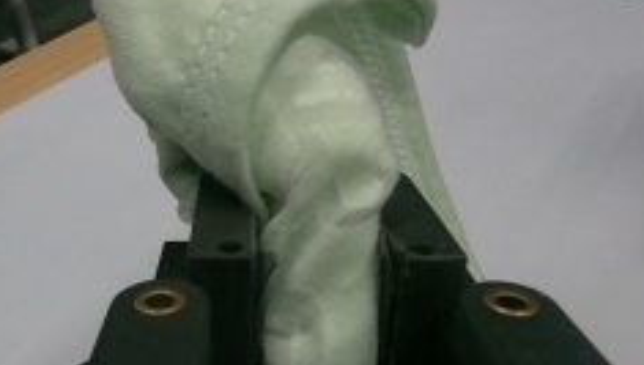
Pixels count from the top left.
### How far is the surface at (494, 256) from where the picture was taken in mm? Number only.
284

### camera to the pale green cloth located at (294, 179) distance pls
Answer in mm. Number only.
91

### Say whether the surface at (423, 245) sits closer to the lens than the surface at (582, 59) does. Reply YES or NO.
YES

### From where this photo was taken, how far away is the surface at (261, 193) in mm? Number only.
95

